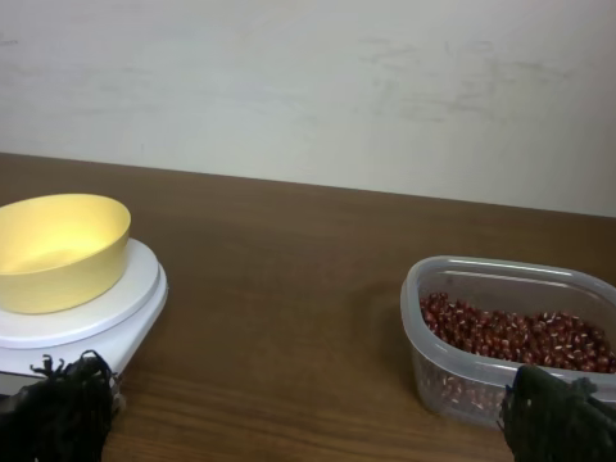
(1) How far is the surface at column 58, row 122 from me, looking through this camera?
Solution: ~25.6 inches
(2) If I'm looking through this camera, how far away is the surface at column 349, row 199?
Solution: ~23.4 inches
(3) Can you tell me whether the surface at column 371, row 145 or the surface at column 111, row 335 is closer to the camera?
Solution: The surface at column 111, row 335
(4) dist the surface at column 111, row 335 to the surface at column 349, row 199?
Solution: ~14.7 inches
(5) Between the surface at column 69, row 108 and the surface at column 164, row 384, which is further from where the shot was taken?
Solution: The surface at column 69, row 108
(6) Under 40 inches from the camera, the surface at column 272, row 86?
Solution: Yes
